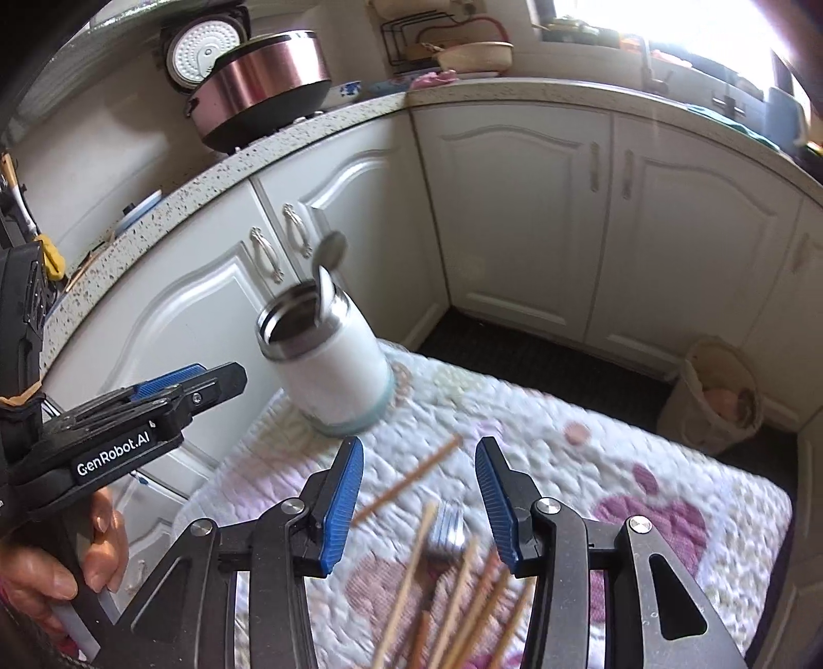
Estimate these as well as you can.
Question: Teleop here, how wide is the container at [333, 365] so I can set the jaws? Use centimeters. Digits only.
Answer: 8.9

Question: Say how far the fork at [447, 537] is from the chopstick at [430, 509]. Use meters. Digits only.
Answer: 0.028

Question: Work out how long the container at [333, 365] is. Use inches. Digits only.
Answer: 5.9

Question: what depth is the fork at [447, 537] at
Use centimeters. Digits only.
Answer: 22.5

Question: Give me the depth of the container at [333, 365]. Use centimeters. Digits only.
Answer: 24.4

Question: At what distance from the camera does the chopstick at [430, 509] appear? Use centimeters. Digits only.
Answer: 24.2

